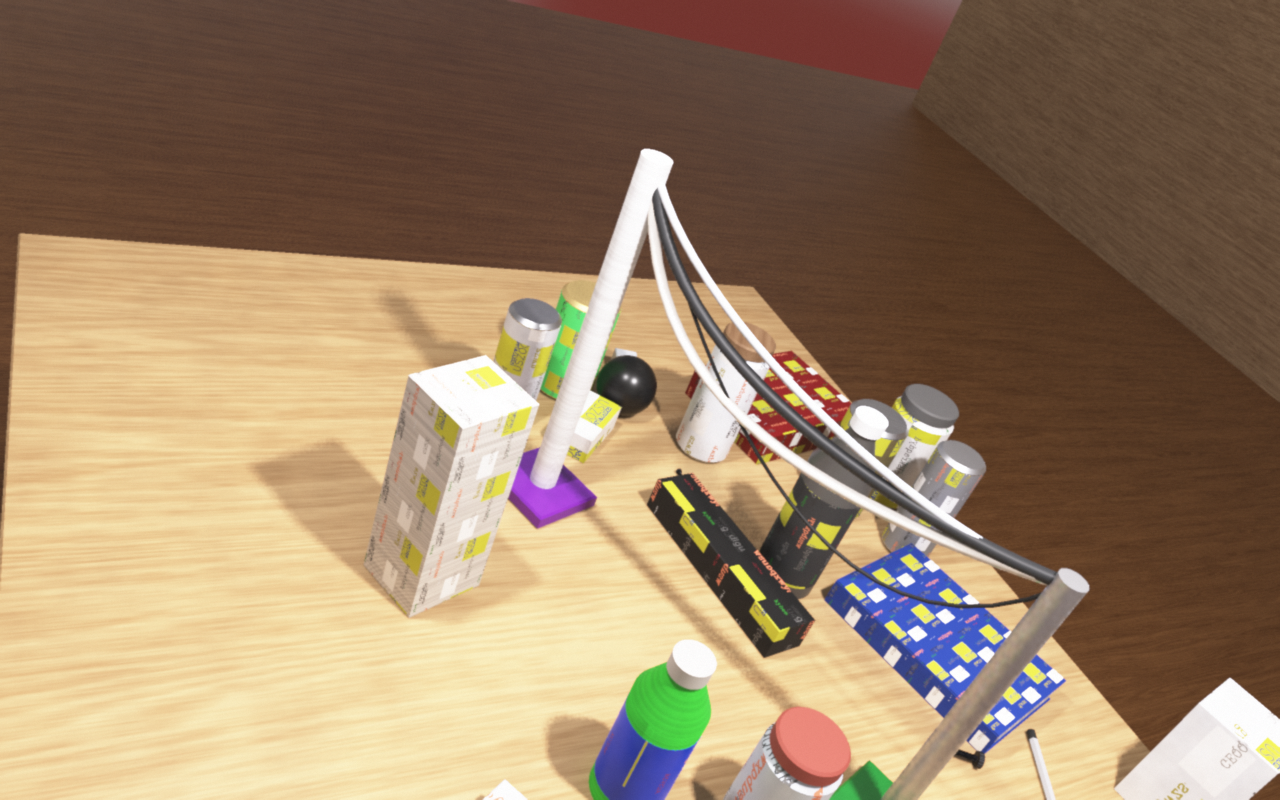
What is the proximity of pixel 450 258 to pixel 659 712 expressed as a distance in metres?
2.231

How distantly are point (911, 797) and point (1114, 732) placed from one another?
1.105ft

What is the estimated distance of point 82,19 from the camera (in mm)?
3207

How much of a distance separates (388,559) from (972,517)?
203.9 centimetres

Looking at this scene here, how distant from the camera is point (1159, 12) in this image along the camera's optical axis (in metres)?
4.518

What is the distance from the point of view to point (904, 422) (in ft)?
3.438

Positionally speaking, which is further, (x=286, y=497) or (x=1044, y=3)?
(x=1044, y=3)

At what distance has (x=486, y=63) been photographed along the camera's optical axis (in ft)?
13.530

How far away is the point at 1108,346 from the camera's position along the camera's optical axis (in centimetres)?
381.5

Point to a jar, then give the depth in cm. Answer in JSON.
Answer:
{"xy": [794, 760], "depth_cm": 66.5}

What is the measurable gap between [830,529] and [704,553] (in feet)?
0.388

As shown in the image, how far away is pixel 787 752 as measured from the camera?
2.192ft

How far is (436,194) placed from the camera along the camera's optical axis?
9.907 feet

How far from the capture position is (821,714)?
0.704 meters

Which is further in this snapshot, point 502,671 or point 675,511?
point 675,511

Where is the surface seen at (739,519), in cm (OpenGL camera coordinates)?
(10.2, -12.3, -102.8)

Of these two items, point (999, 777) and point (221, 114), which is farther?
point (221, 114)

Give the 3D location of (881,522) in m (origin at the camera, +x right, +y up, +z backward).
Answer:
(0.267, -0.136, -1.106)

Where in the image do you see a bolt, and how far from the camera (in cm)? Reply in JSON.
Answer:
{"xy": [974, 758], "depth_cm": 85.3}
